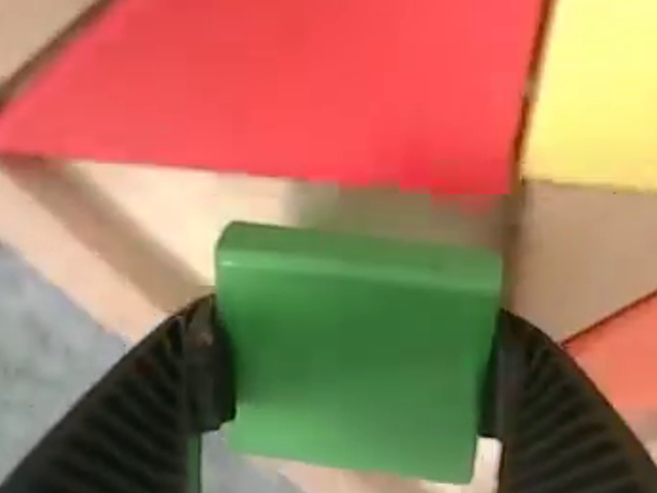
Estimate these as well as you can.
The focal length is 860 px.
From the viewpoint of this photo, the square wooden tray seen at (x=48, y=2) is 108 millimetres away.
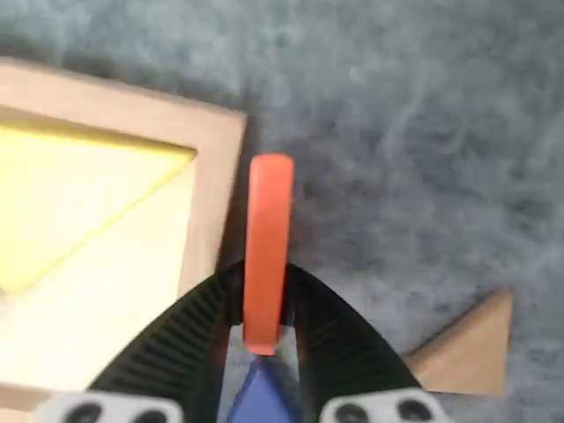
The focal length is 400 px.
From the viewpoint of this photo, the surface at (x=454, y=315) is 125 millimetres away.
